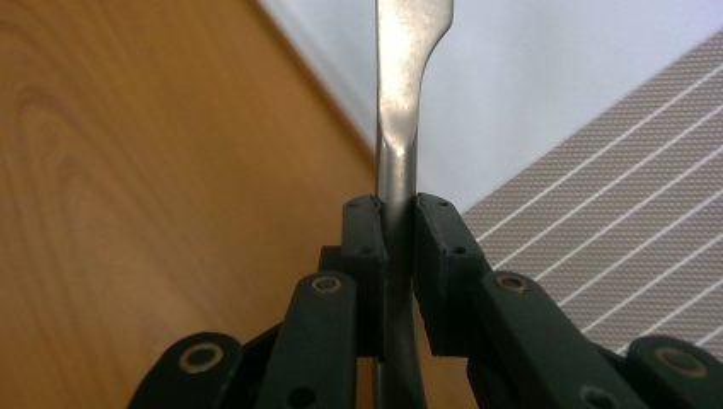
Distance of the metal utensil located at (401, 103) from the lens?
9.0 centimeters
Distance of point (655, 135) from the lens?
14.8 centimeters
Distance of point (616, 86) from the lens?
15.4 centimeters
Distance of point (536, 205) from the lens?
15.1 centimeters
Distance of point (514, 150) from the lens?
15.6 centimeters
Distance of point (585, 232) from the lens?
14.7 centimeters
